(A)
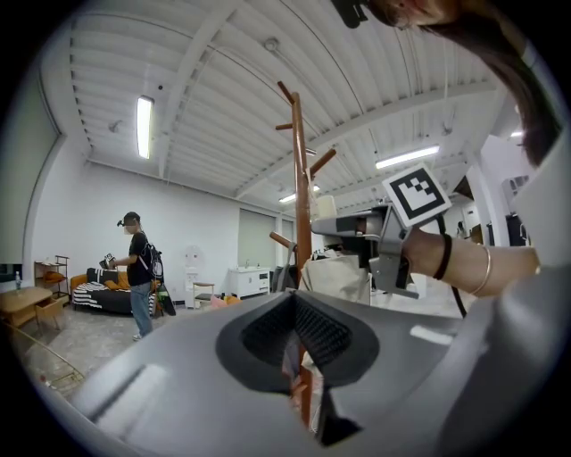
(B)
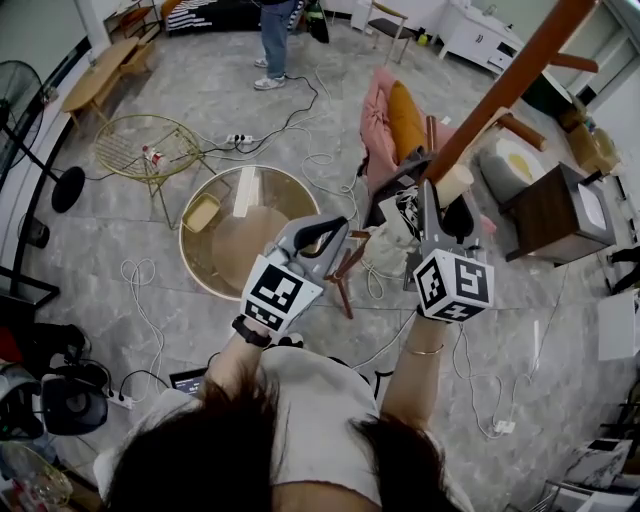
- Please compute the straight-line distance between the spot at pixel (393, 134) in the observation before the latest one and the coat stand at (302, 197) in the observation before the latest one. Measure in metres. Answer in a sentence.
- I get 2.5 m.
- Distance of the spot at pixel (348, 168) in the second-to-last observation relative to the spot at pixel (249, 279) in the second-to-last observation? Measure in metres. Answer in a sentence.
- They're about 3.3 m apart.
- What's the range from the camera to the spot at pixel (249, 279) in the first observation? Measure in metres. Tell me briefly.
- About 3.0 m.
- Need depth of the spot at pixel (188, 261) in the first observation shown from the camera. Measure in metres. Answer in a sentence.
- I'd estimate 2.4 m.
